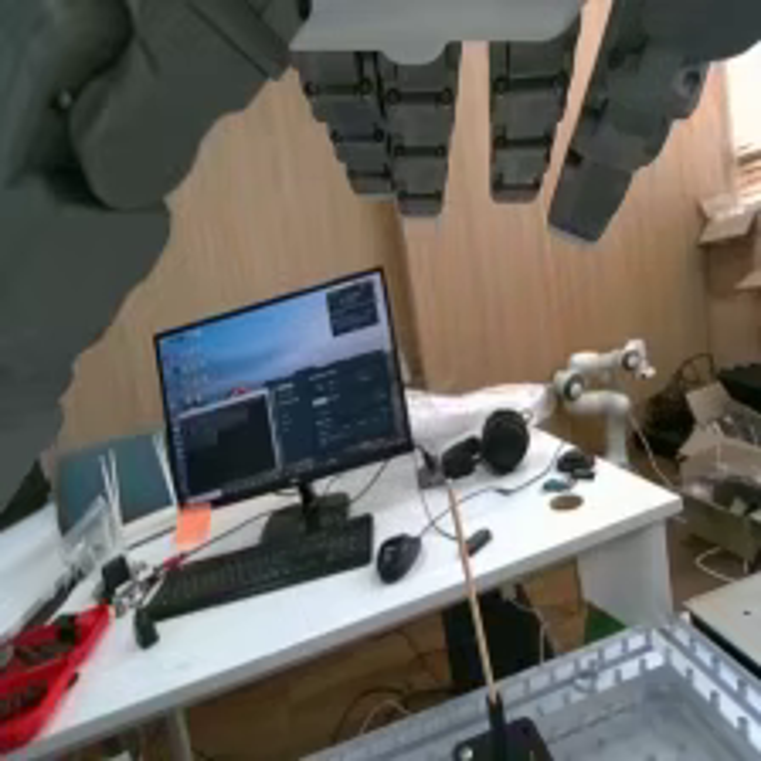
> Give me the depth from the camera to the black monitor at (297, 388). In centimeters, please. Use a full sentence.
The range from the camera to the black monitor at (297, 388) is 104.9 cm.
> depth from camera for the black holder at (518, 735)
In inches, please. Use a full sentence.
The black holder at (518, 735) has a depth from the camera of 14.6 in.
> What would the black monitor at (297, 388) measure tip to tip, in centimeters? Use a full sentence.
Measured end to end, the black monitor at (297, 388) is approximately 53.6 cm.
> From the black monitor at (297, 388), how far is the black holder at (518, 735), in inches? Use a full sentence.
As the crow flies, the black monitor at (297, 388) to the black holder at (518, 735) is 30.3 in.
